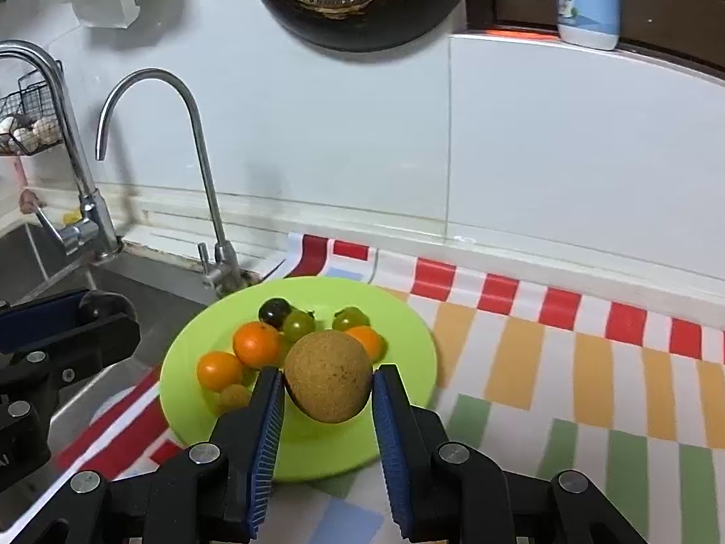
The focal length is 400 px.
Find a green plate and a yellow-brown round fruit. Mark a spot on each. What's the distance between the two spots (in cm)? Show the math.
Green plate: at (313, 449), depth ≈ 24.5 cm
Yellow-brown round fruit: at (327, 366), depth ≈ 11.4 cm
Gap across the image ≈ 9.0 cm
Depth gap = 24.5 − 11.4 = 13.1 cm
Distance = √(gap across the image² + depth gap²) = √(9.0² + 13.1²) = 15.9 cm
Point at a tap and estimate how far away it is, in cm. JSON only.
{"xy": [225, 277], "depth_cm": 43.4}
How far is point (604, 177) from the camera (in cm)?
29.3
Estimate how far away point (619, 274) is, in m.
0.319
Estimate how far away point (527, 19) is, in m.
0.306
